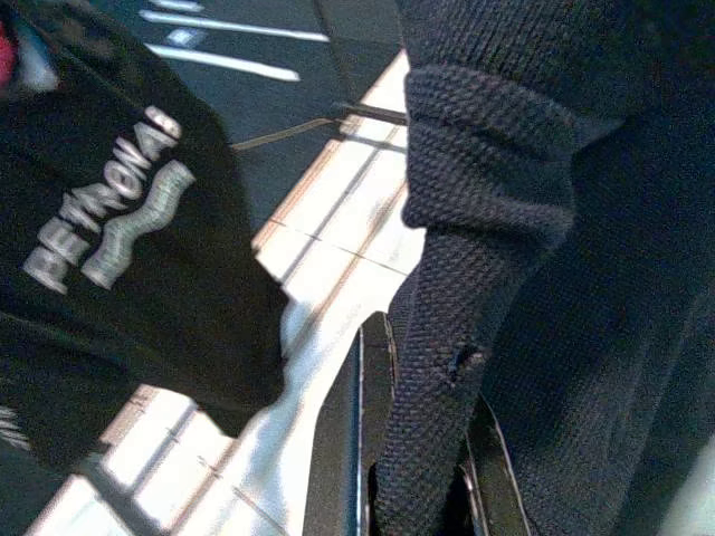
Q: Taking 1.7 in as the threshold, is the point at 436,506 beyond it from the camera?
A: Yep
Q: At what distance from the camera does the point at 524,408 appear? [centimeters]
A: Roughly 9.7 cm from the viewpoint.
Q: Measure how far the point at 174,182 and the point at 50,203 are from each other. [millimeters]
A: That's roughly 122 mm.
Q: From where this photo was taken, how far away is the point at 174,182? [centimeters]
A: I'd estimate 49.2 cm.
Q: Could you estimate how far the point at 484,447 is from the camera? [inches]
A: Around 2.6 in.
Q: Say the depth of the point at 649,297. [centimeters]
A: The point at 649,297 sits about 10.1 cm away.
